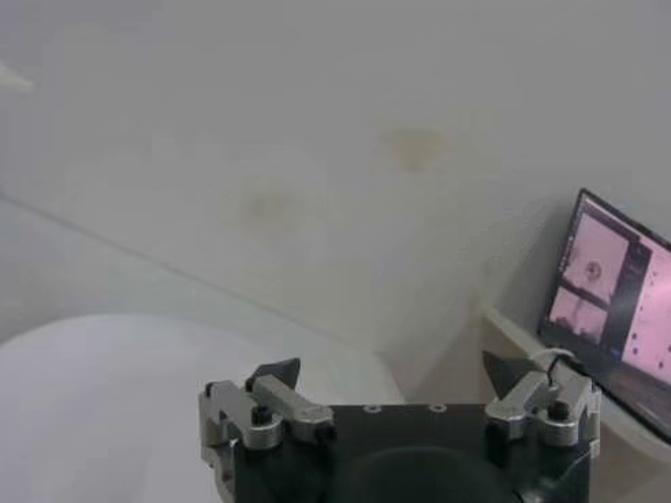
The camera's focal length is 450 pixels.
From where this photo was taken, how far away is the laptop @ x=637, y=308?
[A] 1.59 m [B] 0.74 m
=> B
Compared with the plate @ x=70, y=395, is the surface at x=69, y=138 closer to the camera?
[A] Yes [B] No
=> B
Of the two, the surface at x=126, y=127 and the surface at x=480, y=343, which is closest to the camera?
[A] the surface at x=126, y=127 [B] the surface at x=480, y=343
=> A
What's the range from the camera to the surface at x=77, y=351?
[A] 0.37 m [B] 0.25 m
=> A
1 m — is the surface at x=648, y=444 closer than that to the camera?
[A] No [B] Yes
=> B
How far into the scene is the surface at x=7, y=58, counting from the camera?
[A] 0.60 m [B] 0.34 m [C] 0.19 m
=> A
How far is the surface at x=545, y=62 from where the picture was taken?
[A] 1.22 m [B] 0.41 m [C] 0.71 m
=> C
